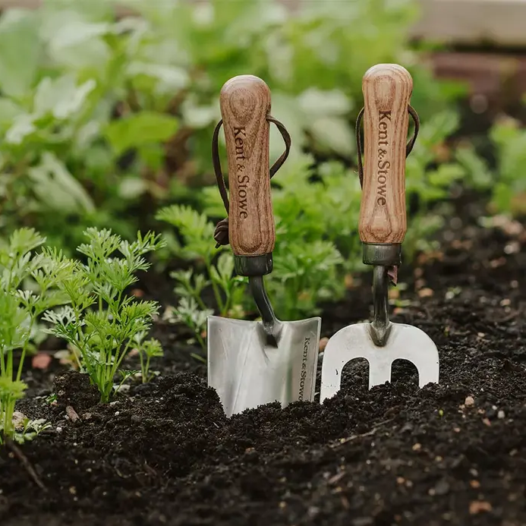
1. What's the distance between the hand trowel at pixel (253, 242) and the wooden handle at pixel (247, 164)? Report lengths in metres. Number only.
0.056
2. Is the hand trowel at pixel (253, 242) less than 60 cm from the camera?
nope
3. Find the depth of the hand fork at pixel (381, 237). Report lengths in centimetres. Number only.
84.2
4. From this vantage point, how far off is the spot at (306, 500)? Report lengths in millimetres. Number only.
755
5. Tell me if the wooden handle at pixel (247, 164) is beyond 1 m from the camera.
nope
